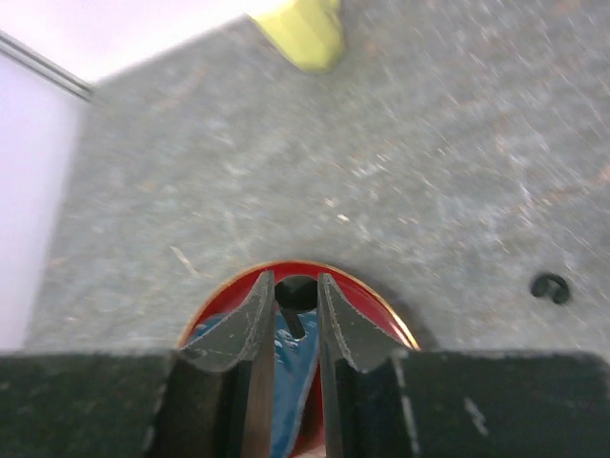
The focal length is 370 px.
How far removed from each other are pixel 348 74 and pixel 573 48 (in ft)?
0.730

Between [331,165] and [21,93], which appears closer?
[331,165]

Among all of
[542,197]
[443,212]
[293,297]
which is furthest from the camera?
[443,212]

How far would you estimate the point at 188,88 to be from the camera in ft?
1.988

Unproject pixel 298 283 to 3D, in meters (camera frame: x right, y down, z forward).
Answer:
(-0.002, 0.021, 0.144)

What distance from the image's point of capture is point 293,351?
354 mm

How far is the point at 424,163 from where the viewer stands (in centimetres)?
36.8

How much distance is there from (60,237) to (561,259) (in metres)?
0.760

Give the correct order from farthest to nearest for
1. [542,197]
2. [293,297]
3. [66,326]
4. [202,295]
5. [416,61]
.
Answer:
[66,326] > [202,295] > [416,61] > [542,197] > [293,297]

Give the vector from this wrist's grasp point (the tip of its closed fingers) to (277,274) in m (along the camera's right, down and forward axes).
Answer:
(-0.025, 0.027, 0.254)

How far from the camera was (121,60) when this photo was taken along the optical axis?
0.739 metres

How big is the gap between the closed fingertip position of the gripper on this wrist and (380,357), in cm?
8.0

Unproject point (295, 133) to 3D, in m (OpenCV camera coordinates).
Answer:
(-0.009, -0.120, 0.463)

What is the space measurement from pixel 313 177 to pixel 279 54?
0.684ft

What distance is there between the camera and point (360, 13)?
0.464 meters

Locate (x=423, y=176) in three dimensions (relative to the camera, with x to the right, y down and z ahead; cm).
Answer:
(11.8, -5.2, 36.5)

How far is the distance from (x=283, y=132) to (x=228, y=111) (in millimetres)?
116

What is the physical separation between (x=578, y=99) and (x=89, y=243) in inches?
27.13

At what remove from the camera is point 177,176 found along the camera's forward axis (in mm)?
556

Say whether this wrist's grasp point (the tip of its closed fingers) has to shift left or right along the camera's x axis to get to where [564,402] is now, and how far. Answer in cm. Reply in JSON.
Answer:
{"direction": "right", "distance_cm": 2.4}

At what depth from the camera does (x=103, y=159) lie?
26.78 inches

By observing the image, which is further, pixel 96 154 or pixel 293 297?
pixel 96 154

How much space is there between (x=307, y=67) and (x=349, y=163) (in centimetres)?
14.3

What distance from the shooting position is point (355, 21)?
46.5cm

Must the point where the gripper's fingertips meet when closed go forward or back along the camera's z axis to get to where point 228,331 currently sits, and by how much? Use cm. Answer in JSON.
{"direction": "back", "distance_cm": 6.1}

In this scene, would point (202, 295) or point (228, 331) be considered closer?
point (228, 331)

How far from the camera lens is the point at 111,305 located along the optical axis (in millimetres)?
553
